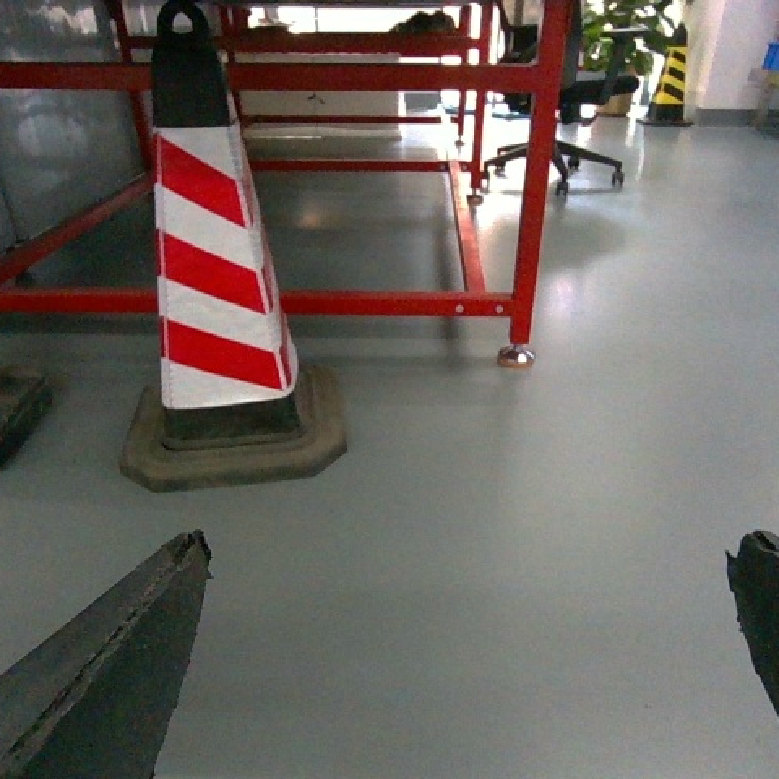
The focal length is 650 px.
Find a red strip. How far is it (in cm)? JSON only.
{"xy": [185, 174], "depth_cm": 91.7}
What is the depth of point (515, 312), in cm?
135.7
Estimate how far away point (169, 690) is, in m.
0.09
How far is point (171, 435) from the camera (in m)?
1.07
